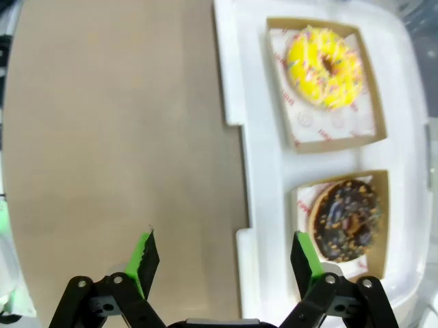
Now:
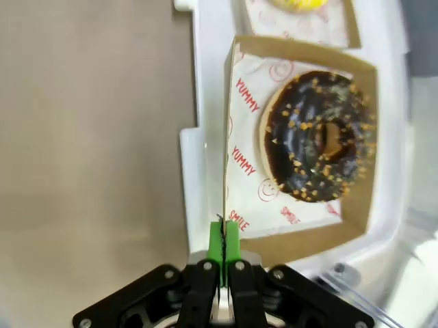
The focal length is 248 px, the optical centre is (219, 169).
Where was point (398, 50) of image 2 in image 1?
[419, 122]
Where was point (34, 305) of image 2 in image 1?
out of view
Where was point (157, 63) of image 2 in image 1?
[212, 170]
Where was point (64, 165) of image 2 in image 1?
hidden
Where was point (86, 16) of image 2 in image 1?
[142, 122]
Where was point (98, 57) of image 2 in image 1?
[159, 165]
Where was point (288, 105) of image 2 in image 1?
[325, 210]
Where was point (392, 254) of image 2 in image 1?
[413, 300]
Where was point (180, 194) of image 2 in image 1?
[233, 276]
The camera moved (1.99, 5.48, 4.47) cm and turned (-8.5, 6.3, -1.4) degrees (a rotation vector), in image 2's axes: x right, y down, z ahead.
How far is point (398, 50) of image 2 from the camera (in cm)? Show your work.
Match in image 1: (419, 122)
Lens distortion: too large to triangulate
Depth by eye: about 25.2 cm
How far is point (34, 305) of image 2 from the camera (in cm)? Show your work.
Match in image 1: out of view, so can't triangulate
Depth by eye: about 19.4 cm
